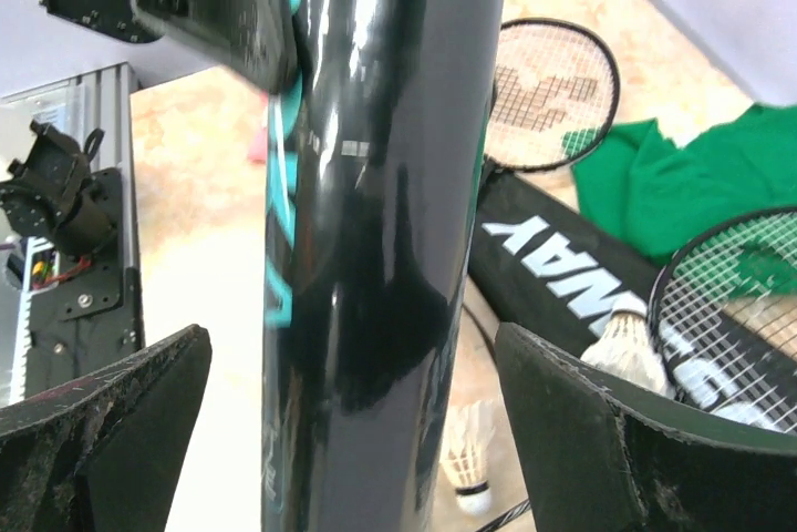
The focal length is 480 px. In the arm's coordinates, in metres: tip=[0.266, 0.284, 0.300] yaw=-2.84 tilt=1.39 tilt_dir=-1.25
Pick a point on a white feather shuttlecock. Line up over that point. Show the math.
White feather shuttlecock: at (467, 426)
Where the gripper would land: (353, 335)
Gap right in the image ≈ 0.057 m
Gap up in the image ≈ 0.020 m (as if seen from straight overhead; perspective puts the point's pixel below the landing spot)
Image right, in the arm's axes = (cos(yaw), sin(yaw)) = (cos(-2.84), sin(-2.84)) = (-0.955, -0.297)
Image up, in the arm's axes = (-sin(yaw), cos(yaw)) = (0.297, -0.955)
Move = gap right × image right + gap up × image up = 0.057 × (-0.955, -0.297) + 0.020 × (0.297, -0.955) = (-0.048, -0.036) m
New position = tip + move = (0.266, 0.284) + (-0.048, -0.036) = (0.218, 0.248) m
Length of the move = √((-0.048)² + (-0.036)²) = 0.060 m
Lined up already (within 0.02 m)? 0.060 ≥ 0.02, so no
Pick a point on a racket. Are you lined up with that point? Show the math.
Racket: at (742, 304)
Where the gripper would land: (353, 335)
Gap right in the image ≈ 0.291 m
Gap up in the image ≈ 0.114 m
Image right, in the arm's axes = (cos(yaw), sin(yaw)) = (cos(-2.84), sin(-2.84)) = (-0.955, -0.297)
Image up, in the arm's axes = (-sin(yaw), cos(yaw)) = (0.297, -0.955)
Move = gap right × image right + gap up × image up = 0.291 × (-0.955, -0.297) + 0.114 × (0.297, -0.955) = (-0.244, -0.195) m
New position = tip + move = (0.266, 0.284) + (-0.244, -0.195) = (0.022, 0.089) m
Length of the move = √((-0.244)² + (-0.195)²) = 0.312 m
Lined up (within 0.02 m)? 0.312 ≥ 0.02, so no
